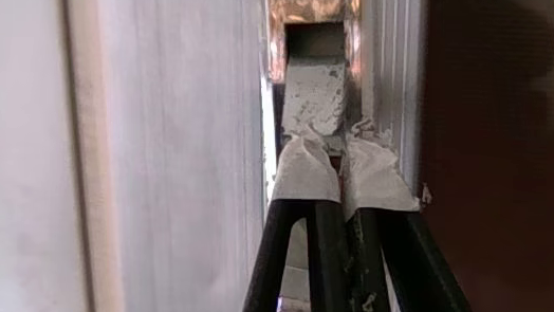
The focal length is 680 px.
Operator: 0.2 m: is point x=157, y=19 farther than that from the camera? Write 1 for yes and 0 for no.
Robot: 1
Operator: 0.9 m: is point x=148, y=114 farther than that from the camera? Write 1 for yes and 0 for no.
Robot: 0
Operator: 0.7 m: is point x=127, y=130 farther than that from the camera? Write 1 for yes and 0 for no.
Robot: 0
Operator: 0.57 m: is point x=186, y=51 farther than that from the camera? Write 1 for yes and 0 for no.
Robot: 0
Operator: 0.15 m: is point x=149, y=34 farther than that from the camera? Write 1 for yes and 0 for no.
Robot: 1
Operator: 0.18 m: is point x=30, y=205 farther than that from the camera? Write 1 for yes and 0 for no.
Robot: 1
